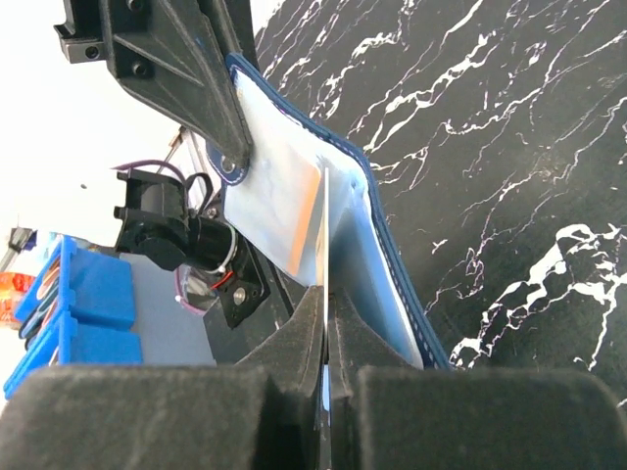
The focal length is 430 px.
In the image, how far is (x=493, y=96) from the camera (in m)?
0.34

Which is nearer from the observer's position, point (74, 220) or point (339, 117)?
point (74, 220)

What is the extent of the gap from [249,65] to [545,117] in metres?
0.24

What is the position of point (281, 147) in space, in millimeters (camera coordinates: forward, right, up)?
(166, -12, 34)

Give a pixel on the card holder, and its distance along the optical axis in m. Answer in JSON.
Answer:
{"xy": [357, 255], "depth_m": 0.145}

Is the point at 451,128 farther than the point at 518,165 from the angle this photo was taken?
Yes

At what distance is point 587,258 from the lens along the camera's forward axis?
25.9cm

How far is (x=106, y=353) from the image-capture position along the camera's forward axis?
0.59 metres

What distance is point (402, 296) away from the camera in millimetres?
129

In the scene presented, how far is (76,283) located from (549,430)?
0.71 metres

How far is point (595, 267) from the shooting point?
0.26 meters

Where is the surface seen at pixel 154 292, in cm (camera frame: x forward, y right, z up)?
(66.0, -24.3, -8.8)

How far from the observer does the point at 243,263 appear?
0.51 m

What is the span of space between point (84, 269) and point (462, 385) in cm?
72.8

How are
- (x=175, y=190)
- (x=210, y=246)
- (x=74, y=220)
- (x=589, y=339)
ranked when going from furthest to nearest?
(x=210, y=246), (x=175, y=190), (x=74, y=220), (x=589, y=339)

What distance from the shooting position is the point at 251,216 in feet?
0.70

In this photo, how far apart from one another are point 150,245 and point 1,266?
3.428ft

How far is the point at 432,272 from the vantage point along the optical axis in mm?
333
